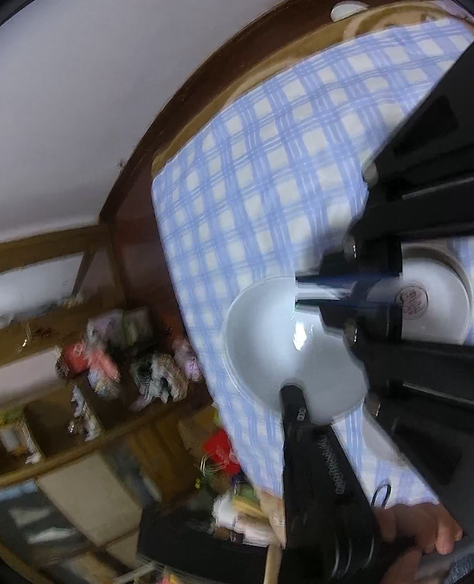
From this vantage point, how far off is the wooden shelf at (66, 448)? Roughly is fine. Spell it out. Nine hundred three millimetres.
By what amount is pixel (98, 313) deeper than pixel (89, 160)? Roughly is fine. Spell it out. Six hundred forty-two millimetres.
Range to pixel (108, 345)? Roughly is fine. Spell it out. One thousand one hundred seventy-six millimetres.
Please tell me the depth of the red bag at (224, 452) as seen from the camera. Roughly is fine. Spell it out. One thousand thirteen millimetres.
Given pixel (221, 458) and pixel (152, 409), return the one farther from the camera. Pixel (152, 409).
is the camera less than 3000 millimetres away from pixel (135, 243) Yes.
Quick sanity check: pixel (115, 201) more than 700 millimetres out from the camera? Yes.
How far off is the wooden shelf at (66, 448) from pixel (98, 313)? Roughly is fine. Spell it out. One thousand one hundred two millimetres.
